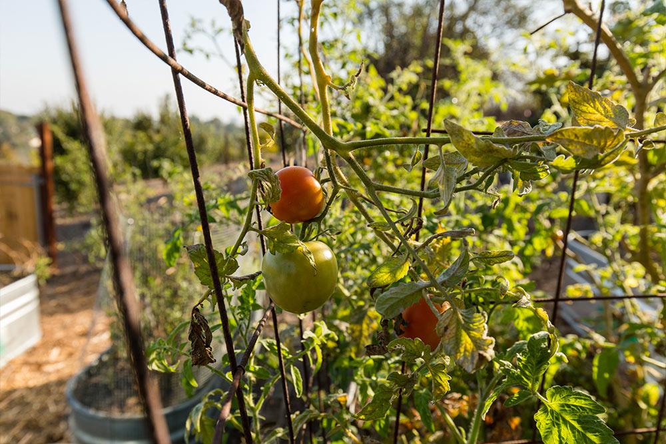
Query: Which of the red tomato @ [298, 196] and the yellowing leaf @ [587, 140] is at the greater distance from the camera?
Result: red tomato
Query: What gripper opening do I need for the ripening tomato @ [300, 277]? Report lengths in centimeters. Digits only.
Result: 6.9
Query: Check whether the width of the red tomato @ [298, 196] is under 3 cm. (yes/no)
Result: no
Query: how long the yellowing leaf @ [587, 140] is? Report lengths in centimeters. Digits only.
Result: 5.8
